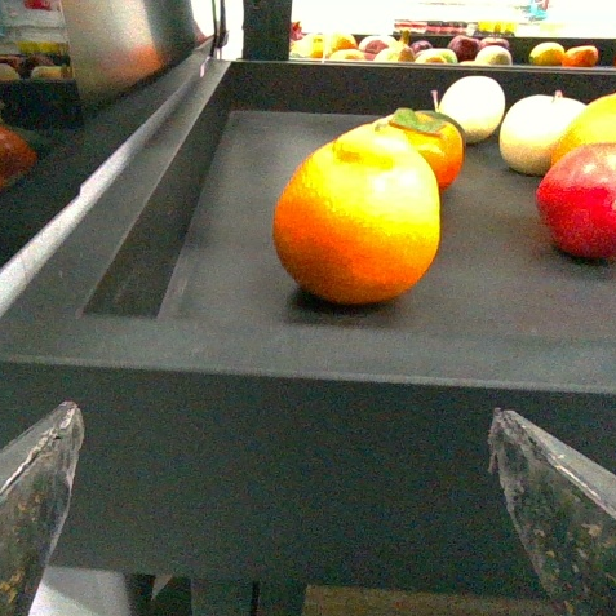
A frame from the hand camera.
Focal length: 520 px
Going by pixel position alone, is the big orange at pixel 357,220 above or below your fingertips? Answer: Above
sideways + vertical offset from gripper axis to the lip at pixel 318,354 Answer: 1.6 centimetres right / 2.3 centimetres down
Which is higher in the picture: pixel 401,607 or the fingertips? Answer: The fingertips
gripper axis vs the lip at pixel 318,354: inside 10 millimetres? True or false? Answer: False
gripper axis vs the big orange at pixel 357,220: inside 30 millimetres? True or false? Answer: False
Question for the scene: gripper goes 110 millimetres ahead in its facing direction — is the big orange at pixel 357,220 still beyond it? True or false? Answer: True
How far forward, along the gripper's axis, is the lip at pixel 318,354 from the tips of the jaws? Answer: 5.7 centimetres
